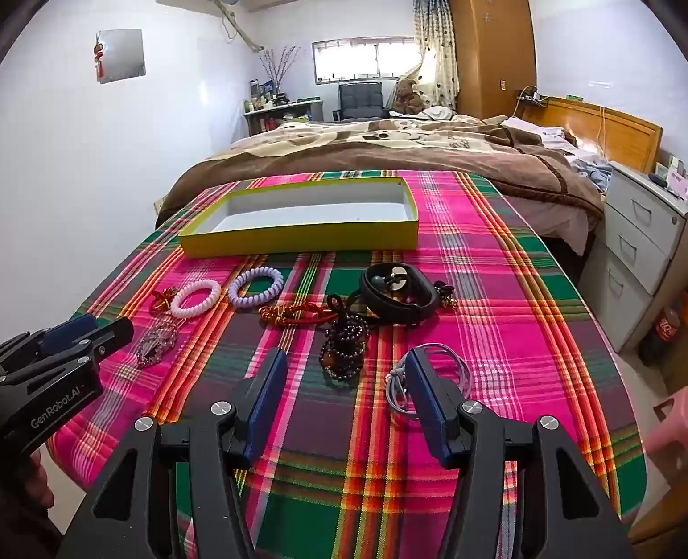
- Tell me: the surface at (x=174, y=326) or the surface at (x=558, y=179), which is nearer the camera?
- the surface at (x=174, y=326)
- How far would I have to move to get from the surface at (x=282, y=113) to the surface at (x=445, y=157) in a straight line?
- about 2.33 m
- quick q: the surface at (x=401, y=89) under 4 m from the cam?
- yes
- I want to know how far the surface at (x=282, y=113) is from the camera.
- about 2.46 m
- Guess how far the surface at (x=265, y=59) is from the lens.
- about 2.25 m
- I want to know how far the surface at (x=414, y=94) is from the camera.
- about 2.27 m
